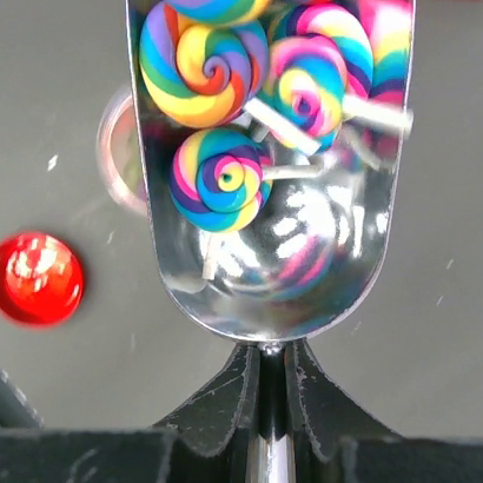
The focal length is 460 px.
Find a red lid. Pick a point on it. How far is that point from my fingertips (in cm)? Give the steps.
Where the fingertips would meet: at (277, 344), depth ≈ 14.9 cm
Red lid: at (33, 277), depth ≈ 31.7 cm
Forward = object depth - fingertip depth = 31.7 - 14.9 = 16.8 cm
Right of the fingertips ≈ -17.3 cm
Down from the fingertips ≈ -2.3 cm
Straight-line distance = √(forward² + right² + down²) = √(16.8² + (-17.3)² + (-2.3)²) = 24.2 cm
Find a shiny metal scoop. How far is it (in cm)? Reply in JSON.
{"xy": [295, 271], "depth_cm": 12.2}
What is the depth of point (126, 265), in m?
0.327
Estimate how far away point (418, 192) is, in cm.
33.9
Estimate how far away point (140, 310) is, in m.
0.334
